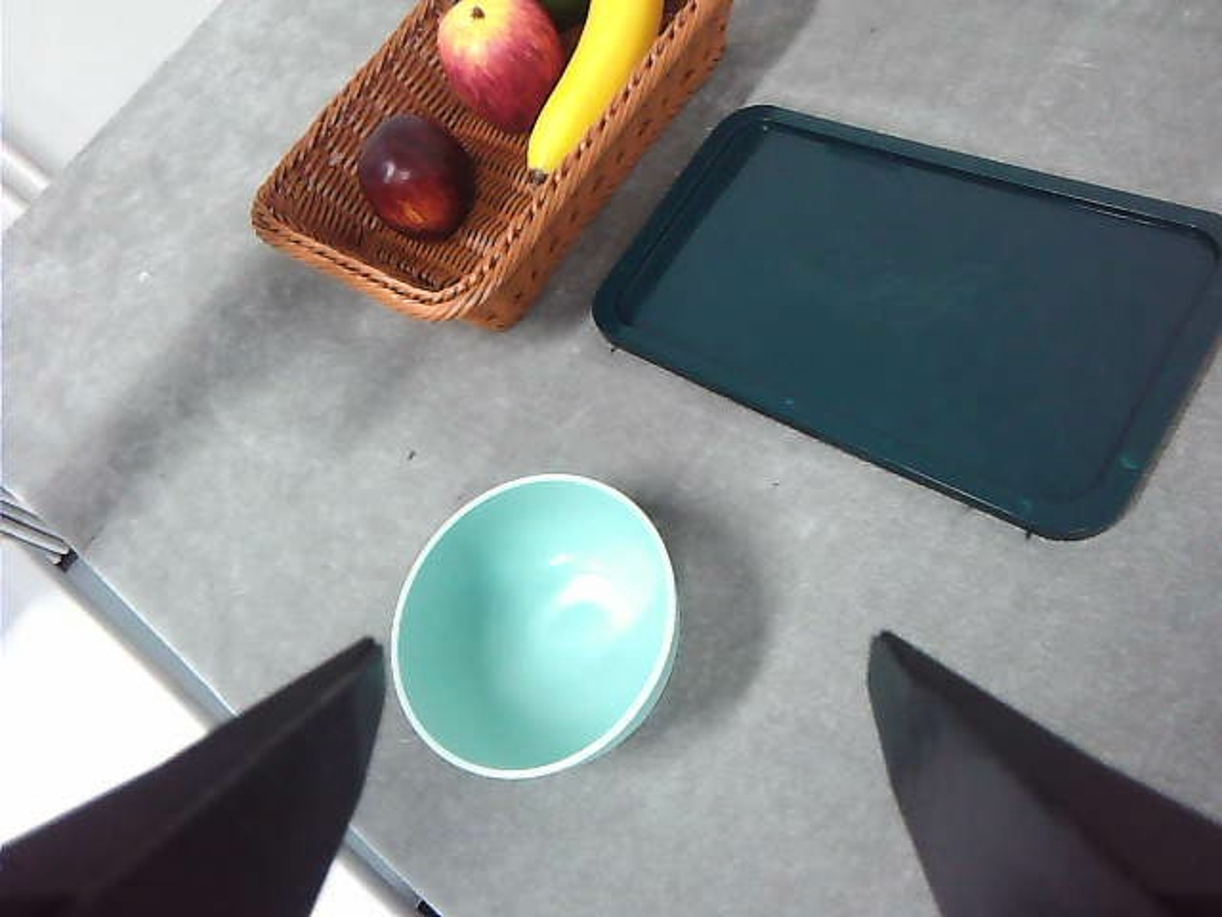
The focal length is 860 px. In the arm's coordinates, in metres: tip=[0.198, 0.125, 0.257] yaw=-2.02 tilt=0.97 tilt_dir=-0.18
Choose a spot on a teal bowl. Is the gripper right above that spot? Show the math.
Teal bowl: at (537, 625)
Spot straight below the gripper: (852, 857)
Gap right in the image: about -0.124 m
Gap up in the image: about 0.097 m
Image right, in the arm's axes = (cos(yaw), sin(yaw)) = (cos(-2.02), sin(-2.02)) = (-0.434, -0.901)
Image up, in the arm's axes = (-sin(yaw), cos(yaw)) = (0.901, -0.434)
Move = gap right * image right + gap up * image up = -0.124 * (-0.434, -0.901) + 0.097 * (0.901, -0.434) = (0.141, 0.070) m
Goal = tip + move = (0.198, 0.125) + (0.141, 0.070) = (0.339, 0.195) m
Distance to move = sqrt(0.141^2 + 0.070^2) = 0.157 m
Lined up (within 0.02 m)? 0.157 >= 0.02, so no
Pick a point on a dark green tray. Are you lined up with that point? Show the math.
Dark green tray: at (917, 308)
Spot straight below the gripper: (852, 857)
Gap right in the image: about 0.060 m
Gap up in the image: about 0.228 m
Image right, in the arm's axes = (cos(yaw), sin(yaw)) = (cos(-2.02), sin(-2.02)) = (-0.434, -0.901)
Image up, in the arm's axes = (-sin(yaw), cos(yaw)) = (0.901, -0.434)
Move = gap right * image right + gap up * image up = 0.060 * (-0.434, -0.901) + 0.228 * (0.901, -0.434) = (0.179, -0.153) m
Goal = tip + move = (0.198, 0.125) + (0.179, -0.153) = (0.377, -0.028) m
Distance to move = sqrt(0.179^2 + (-0.153)^2) = 0.235 m
Lined up (within 0.02 m)? 0.235 >= 0.02, so no
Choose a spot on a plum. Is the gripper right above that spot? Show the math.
Plum: at (413, 176)
Spot straight below the gripper: (852, 857)
Gap right in the image: about -0.186 m
Gap up in the image: about 0.341 m
Image right, in the arm's axes = (cos(yaw), sin(yaw)) = (cos(-2.02), sin(-2.02)) = (-0.434, -0.901)
Image up, in the arm's axes = (-sin(yaw), cos(yaw)) = (0.901, -0.434)
Move = gap right * image right + gap up * image up = -0.186 * (-0.434, -0.901) + 0.341 * (0.901, -0.434) = (0.388, 0.020) m
Goal = tip + move = (0.198, 0.125) + (0.388, 0.020) = (0.586, 0.145) m
Distance to move = sqrt(0.388^2 + 0.020^2) = 0.389 m
Lined up (within 0.02 m)? 0.389 >= 0.02, so no
